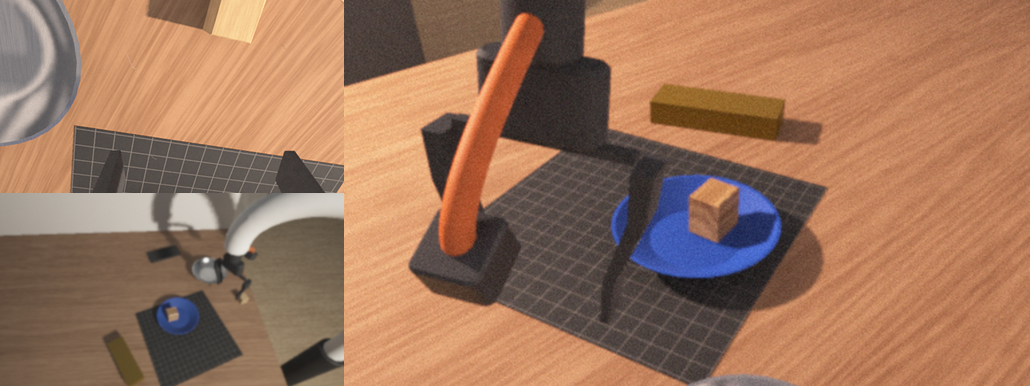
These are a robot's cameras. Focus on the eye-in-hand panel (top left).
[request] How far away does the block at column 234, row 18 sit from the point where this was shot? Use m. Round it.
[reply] 0.14m.
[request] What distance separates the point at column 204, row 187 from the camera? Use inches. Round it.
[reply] 9in.
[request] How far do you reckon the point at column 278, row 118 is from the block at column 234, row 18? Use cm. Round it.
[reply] 11cm.
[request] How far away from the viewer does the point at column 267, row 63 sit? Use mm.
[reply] 187mm.
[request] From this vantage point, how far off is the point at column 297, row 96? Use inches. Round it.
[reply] 8in.
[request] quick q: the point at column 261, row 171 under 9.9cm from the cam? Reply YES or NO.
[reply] NO.
